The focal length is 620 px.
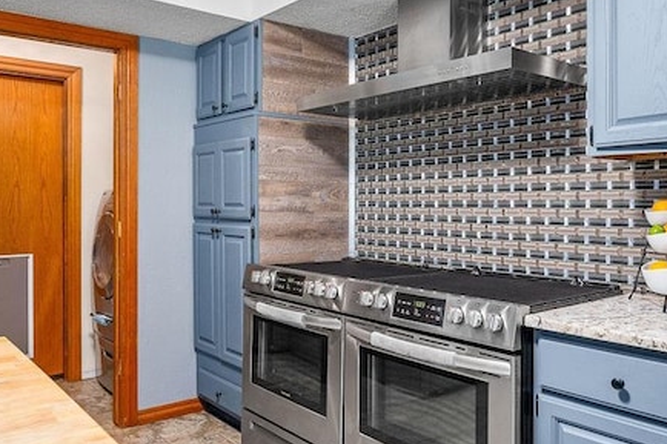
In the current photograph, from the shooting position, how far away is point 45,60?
12.9 feet

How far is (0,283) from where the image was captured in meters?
3.96

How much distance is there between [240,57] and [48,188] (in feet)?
5.89

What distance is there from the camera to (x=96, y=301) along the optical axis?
13.2 feet

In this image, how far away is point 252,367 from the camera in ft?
9.49

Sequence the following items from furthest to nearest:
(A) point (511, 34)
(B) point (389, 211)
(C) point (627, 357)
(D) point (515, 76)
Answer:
1. (B) point (389, 211)
2. (A) point (511, 34)
3. (D) point (515, 76)
4. (C) point (627, 357)

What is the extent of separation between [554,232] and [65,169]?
10.3 feet

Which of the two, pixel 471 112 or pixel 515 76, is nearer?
pixel 515 76

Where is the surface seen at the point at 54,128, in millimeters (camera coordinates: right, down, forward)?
(-1852, -623, 4101)

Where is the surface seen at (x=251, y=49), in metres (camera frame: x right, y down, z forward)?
(-0.41, -0.87, 3.11)

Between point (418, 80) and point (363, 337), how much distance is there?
38.1 inches

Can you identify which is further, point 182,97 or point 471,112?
point 182,97

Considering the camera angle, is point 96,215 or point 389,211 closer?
point 389,211

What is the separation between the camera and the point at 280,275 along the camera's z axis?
271 centimetres

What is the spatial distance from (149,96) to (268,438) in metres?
1.89

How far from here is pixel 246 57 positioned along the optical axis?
314cm

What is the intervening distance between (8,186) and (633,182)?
11.9 ft

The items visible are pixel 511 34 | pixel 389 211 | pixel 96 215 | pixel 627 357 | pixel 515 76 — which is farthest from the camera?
pixel 96 215

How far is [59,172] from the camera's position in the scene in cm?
413

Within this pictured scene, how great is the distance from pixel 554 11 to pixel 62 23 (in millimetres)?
2342

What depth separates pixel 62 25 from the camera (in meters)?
3.10

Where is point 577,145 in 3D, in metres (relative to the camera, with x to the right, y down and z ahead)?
(0.94, -0.30, 2.37)

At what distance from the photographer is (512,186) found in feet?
8.56
